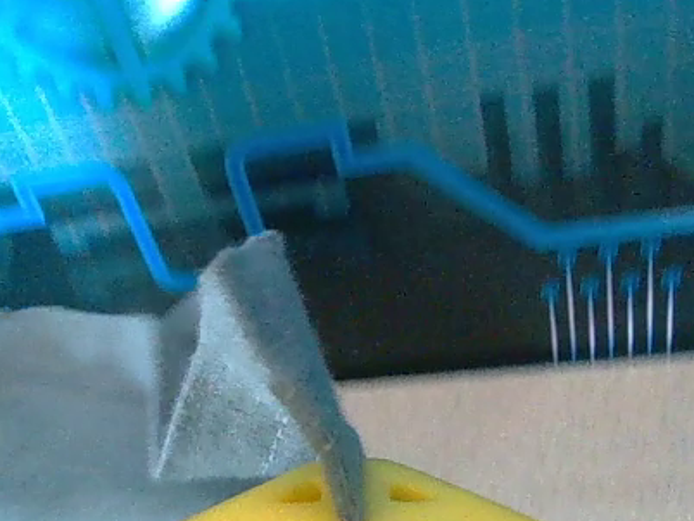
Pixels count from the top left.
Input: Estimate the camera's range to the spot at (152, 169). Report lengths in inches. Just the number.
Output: 24.6
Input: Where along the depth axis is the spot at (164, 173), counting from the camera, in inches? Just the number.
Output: 24.7
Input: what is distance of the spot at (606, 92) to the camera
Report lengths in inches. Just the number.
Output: 21.0
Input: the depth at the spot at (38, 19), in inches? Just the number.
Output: 21.9
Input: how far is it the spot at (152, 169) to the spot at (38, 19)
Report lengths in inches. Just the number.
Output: 6.2
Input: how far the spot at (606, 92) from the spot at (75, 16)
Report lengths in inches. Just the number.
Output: 17.2
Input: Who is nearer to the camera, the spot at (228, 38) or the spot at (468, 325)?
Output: spot at (228, 38)
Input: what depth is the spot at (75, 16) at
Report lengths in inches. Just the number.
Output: 21.7
